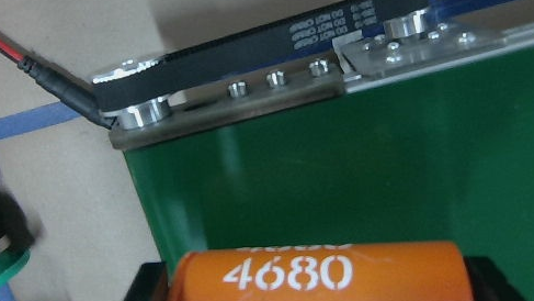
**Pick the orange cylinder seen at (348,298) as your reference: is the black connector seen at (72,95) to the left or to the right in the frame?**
left

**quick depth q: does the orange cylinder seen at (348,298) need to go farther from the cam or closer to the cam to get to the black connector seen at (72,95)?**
farther

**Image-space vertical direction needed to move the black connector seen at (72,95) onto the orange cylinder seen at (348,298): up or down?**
down

